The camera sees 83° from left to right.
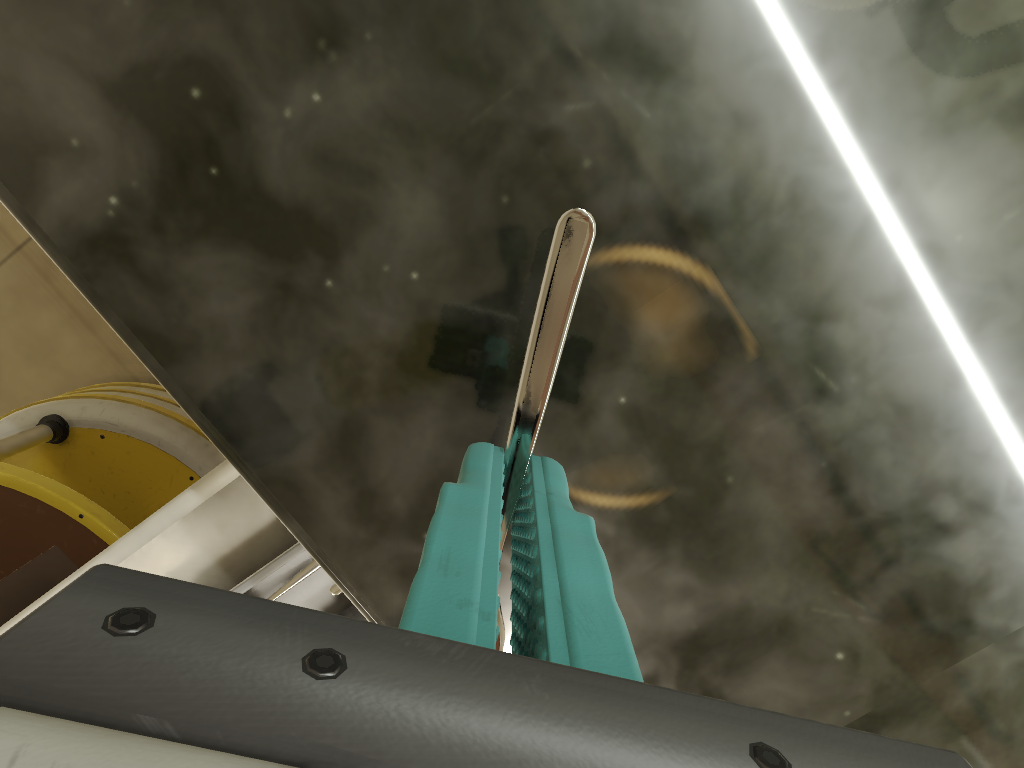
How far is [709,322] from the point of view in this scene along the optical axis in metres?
0.233

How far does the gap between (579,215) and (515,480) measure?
3.11 inches

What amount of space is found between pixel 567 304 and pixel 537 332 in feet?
0.039

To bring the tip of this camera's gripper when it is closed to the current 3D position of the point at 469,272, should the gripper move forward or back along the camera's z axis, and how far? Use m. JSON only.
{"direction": "forward", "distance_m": 0.046}

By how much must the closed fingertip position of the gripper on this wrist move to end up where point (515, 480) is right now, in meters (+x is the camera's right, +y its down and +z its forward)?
(0.002, -0.003, -0.009)

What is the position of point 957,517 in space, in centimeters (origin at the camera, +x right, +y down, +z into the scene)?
(19.3, 5.8, 25.2)

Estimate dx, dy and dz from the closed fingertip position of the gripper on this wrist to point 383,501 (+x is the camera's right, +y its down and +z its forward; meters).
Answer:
(-0.054, 0.019, 0.067)

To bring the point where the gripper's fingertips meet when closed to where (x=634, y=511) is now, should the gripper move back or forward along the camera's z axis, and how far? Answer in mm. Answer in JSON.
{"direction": "forward", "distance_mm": 68}

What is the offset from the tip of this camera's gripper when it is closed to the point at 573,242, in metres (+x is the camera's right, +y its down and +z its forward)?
(0.019, -0.072, -0.019)

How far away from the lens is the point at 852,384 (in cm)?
23.9

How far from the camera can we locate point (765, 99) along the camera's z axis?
215 mm

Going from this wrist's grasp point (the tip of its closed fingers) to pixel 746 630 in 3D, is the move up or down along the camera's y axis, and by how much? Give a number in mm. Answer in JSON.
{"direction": "down", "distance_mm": 80}

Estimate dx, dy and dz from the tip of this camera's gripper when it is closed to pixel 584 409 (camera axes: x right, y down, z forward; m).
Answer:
(0.031, -0.021, 0.058)

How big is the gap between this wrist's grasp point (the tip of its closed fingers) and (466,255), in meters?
0.095

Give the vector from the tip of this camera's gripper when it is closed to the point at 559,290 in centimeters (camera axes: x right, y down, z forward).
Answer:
(1.5, -5.9, -1.5)

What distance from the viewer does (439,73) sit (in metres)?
0.213

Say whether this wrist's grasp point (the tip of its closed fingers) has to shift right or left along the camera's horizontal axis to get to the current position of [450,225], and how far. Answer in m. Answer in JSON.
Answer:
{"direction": "left", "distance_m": 0.023}

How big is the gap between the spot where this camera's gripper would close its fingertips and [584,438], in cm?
6.9

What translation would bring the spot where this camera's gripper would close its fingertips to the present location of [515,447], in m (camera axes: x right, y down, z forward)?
(0.002, -0.013, -0.010)
